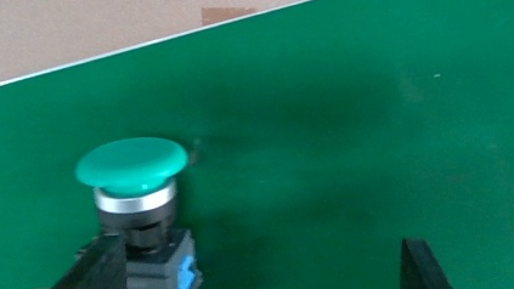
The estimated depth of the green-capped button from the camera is 17 centimetres.
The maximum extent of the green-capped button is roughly 4 centimetres.
